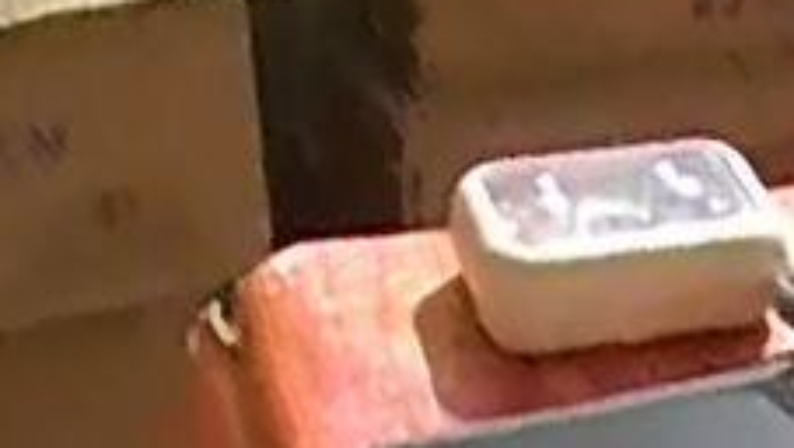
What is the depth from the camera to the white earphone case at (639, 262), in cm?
50.7
